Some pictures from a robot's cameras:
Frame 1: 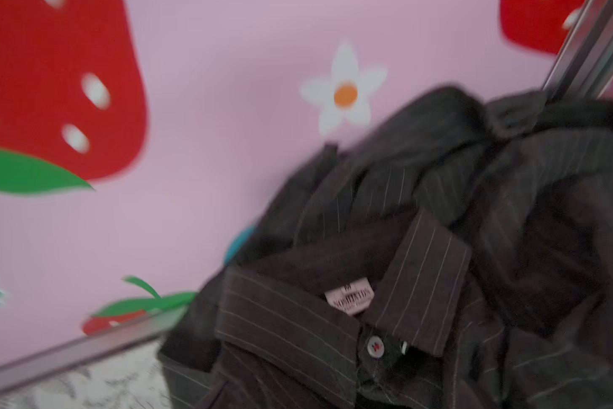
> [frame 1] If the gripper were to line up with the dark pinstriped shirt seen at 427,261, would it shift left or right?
right
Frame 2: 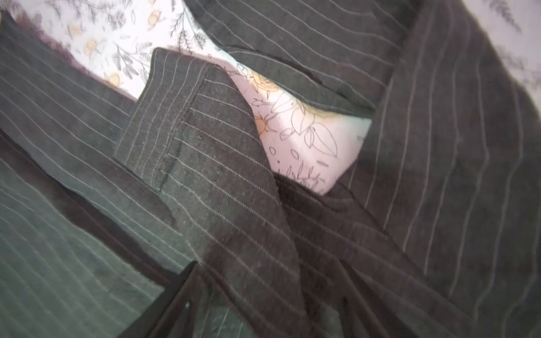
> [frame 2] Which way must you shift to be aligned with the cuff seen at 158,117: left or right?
left
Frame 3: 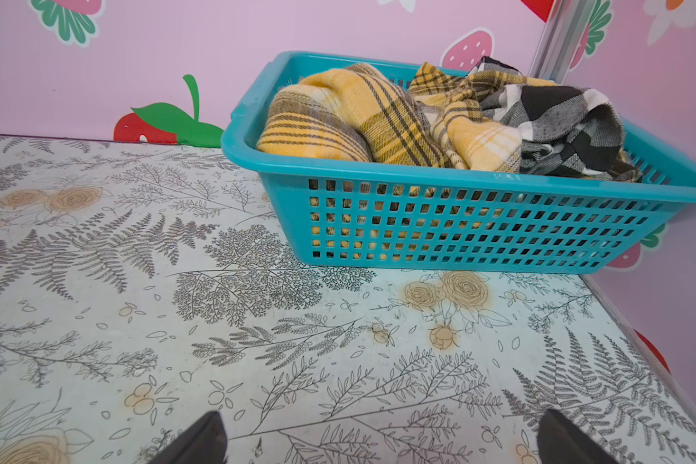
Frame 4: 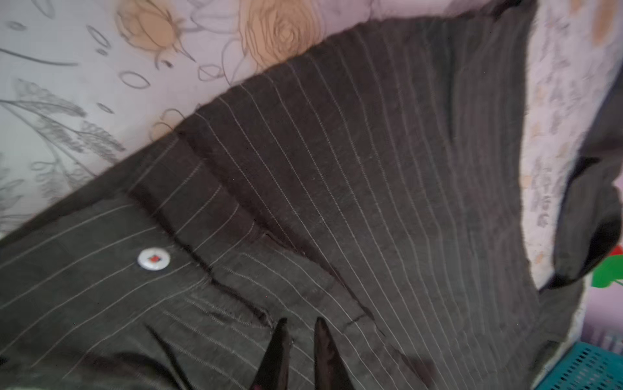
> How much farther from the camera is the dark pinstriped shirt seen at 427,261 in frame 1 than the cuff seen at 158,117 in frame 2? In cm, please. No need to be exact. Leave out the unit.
4
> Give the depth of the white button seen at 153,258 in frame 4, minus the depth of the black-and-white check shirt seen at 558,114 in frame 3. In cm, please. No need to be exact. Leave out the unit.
-16
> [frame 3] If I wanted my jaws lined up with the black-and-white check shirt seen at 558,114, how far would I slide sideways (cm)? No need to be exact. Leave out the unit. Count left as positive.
-14
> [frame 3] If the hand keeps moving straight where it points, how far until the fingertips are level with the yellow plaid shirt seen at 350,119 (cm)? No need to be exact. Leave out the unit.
19
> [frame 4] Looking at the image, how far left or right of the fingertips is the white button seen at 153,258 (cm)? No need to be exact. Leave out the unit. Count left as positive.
6
